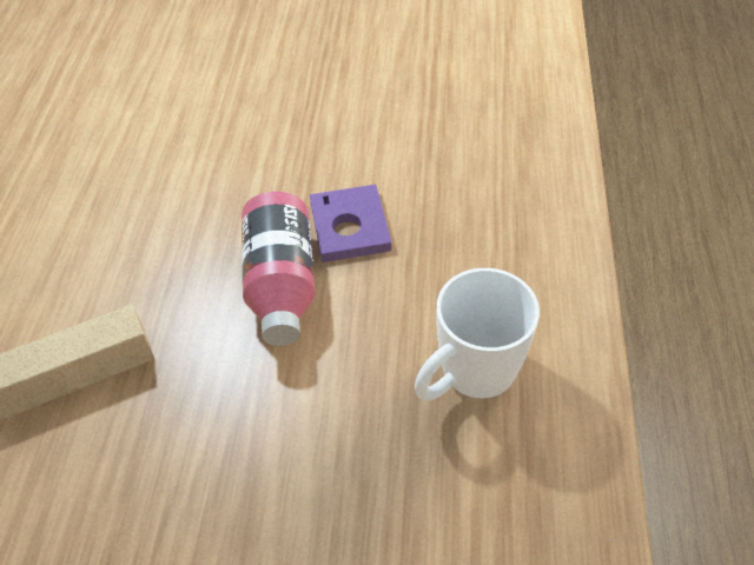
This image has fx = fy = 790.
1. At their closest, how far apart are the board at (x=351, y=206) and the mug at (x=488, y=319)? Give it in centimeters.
10.8
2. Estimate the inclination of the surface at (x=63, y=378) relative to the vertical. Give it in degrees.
0
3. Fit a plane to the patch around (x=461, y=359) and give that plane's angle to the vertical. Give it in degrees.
4
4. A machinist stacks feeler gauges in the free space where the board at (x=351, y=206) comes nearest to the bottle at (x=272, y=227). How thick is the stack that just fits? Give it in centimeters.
0.9
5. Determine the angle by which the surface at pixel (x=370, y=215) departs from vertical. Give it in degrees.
90
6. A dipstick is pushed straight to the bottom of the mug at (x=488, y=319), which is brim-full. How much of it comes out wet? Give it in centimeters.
7.8
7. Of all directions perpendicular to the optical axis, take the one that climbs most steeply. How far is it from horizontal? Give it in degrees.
38
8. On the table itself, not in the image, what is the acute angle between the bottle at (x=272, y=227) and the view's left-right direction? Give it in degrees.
83
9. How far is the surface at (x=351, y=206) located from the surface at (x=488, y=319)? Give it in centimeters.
17.9
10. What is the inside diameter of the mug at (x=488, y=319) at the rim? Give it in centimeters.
6.9
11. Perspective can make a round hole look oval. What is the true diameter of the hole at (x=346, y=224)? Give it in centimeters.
2.7
